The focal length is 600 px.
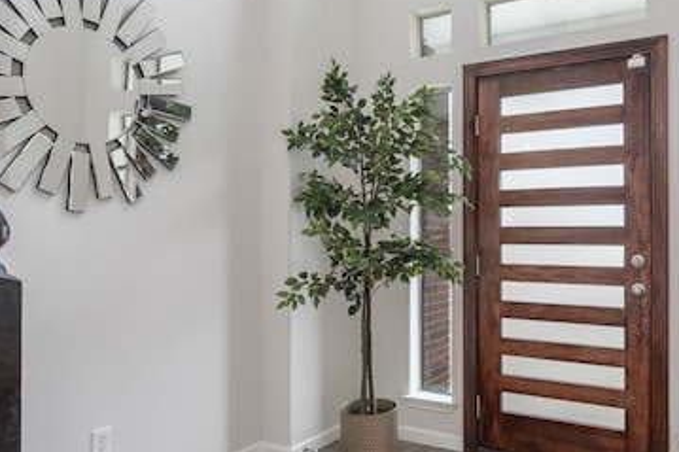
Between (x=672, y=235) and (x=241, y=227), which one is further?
(x=241, y=227)

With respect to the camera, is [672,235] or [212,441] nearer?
[672,235]

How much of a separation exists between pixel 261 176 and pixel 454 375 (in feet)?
4.89

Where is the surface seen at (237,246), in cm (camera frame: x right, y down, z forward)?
(-50, 11, 318)

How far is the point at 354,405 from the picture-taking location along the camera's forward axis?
319cm

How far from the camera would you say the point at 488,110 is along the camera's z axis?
307cm

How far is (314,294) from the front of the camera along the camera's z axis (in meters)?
2.96

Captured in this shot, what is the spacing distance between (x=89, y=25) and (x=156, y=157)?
1.90 ft

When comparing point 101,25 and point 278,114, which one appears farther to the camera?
point 278,114

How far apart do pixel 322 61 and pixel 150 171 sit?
1.14m

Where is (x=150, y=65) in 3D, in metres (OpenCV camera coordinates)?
(-0.80, -0.70, 2.78)

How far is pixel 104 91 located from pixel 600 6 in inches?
90.0

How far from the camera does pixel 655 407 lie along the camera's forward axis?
252 cm

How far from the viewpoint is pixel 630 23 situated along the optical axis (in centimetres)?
260

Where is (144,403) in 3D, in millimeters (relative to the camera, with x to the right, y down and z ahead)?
(-815, 766, 2759)

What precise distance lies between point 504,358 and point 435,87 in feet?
4.95

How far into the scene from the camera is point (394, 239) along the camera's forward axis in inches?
118

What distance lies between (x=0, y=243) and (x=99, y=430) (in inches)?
70.2

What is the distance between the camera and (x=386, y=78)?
2956 mm

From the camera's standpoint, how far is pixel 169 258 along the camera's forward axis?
2.86 meters

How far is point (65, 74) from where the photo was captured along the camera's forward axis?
249cm
